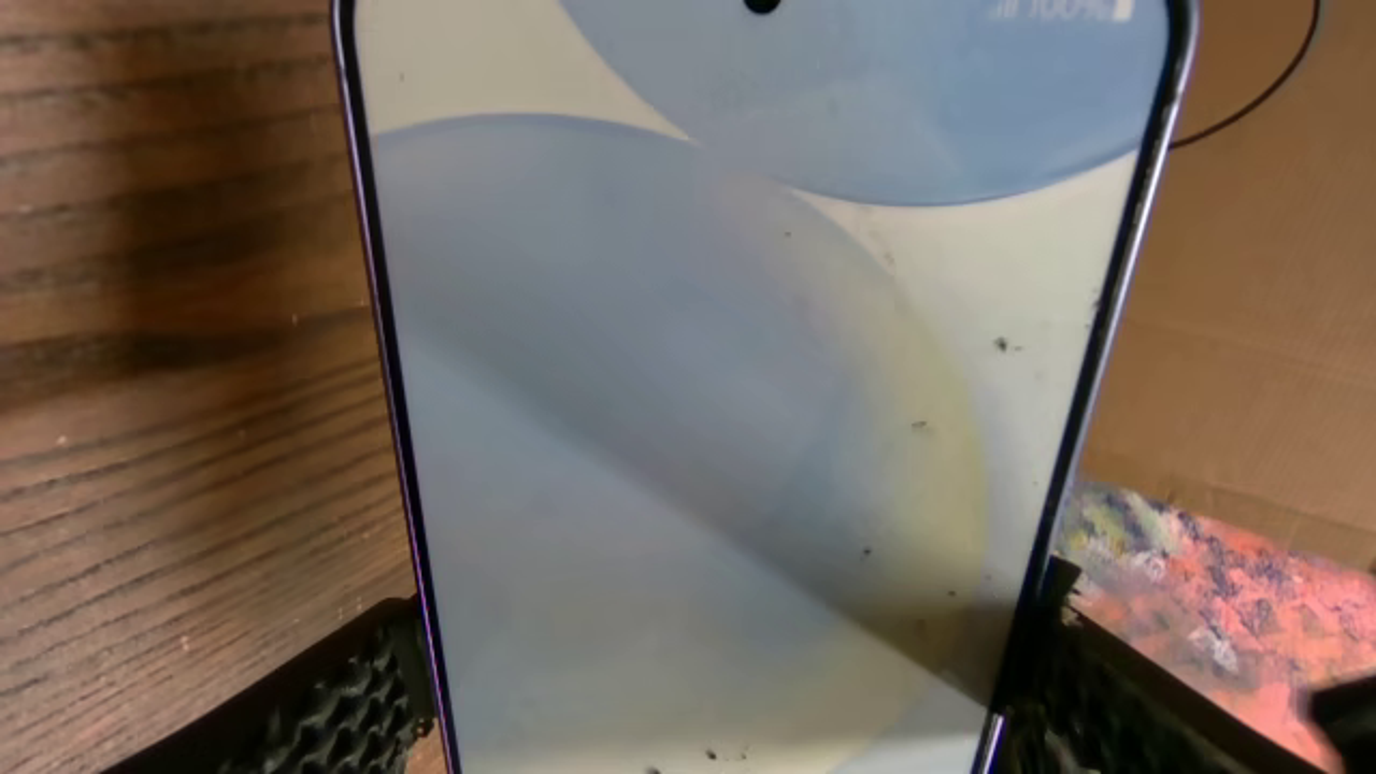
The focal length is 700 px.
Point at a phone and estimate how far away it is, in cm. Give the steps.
Location: (753, 218)
Edge pixels: (390, 387), (1095, 387)
Size in the image = 1095 − 390 = 705 px
Physical size ≈ 7.6 cm
Distance from the camera = focal length × physical size / size in the image = 700 × 7.6 / 705 = 7.5 cm
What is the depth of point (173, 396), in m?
0.104
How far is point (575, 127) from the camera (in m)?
0.066
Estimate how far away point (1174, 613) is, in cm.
95.9
